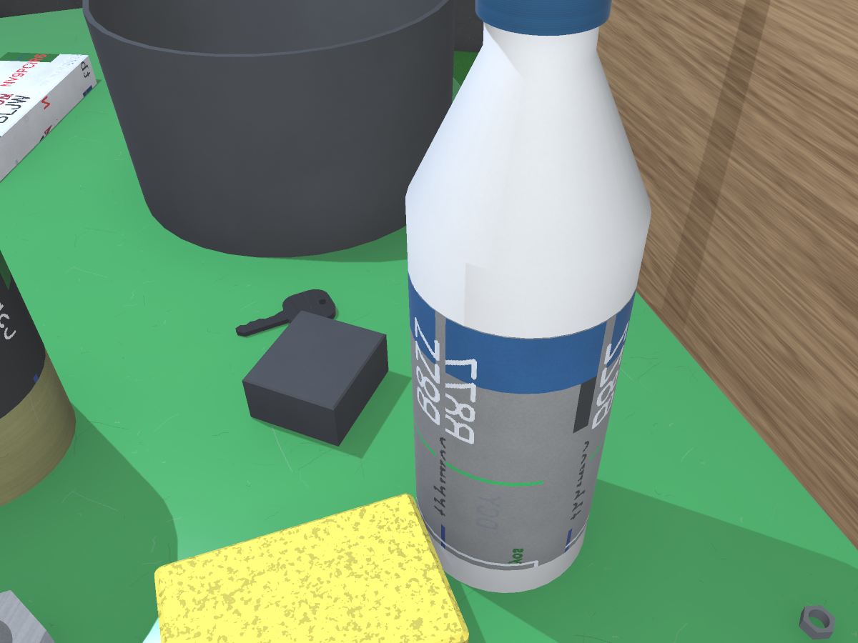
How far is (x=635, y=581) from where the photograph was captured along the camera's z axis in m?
0.282

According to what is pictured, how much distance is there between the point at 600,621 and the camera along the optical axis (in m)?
0.271

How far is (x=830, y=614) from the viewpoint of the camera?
0.267 meters

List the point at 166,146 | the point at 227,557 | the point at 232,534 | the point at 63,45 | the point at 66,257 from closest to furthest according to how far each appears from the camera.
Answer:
1. the point at 227,557
2. the point at 232,534
3. the point at 166,146
4. the point at 66,257
5. the point at 63,45

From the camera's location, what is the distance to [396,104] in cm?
39.8

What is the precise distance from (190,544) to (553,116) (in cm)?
21.3

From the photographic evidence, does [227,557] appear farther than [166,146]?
No

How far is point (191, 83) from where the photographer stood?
14.41 inches

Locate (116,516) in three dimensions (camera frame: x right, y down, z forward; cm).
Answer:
(-12.2, 7.6, 30.6)

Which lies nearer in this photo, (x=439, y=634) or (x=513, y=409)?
(x=513, y=409)

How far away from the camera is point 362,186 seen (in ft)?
1.363

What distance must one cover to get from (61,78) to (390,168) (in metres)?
0.289

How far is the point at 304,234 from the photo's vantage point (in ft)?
1.387

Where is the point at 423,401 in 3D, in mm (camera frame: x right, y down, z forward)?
(-2, 24, 238)

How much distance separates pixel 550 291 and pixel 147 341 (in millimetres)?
256

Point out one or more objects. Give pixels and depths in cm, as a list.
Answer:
- key (290, 309): 39.3 cm
- bottle (520, 295): 18.9 cm

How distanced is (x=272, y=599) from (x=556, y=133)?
167 millimetres

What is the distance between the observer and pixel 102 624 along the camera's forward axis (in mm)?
272
